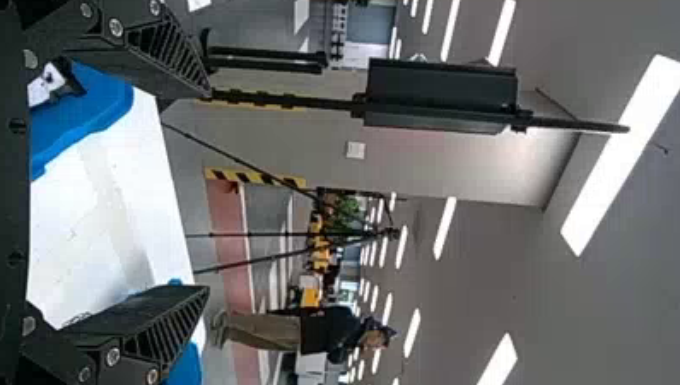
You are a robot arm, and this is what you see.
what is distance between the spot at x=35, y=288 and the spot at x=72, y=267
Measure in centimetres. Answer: 5.7
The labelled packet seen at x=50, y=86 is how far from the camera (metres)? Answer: 0.370
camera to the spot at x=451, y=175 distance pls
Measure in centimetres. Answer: 278.5
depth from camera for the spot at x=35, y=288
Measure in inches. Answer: 16.7
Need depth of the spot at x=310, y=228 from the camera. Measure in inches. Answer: 324.5
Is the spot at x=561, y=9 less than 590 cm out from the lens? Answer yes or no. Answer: yes
